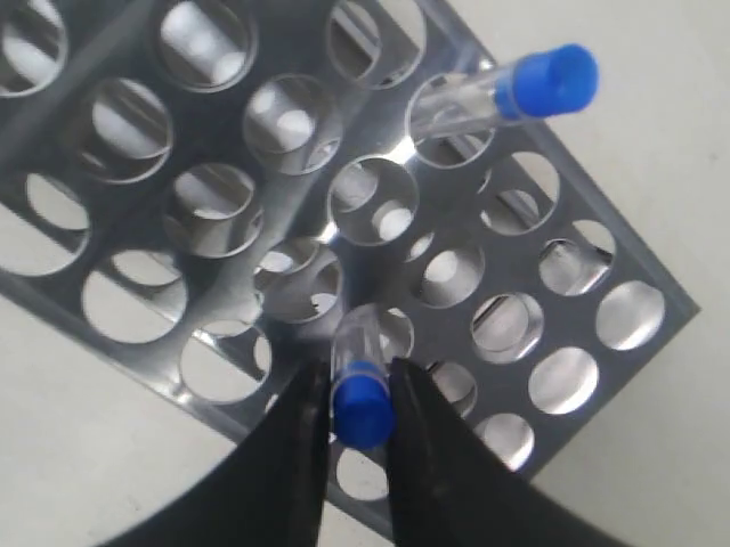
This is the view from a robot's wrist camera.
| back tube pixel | 549,80 |
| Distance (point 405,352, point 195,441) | 5.2 in |
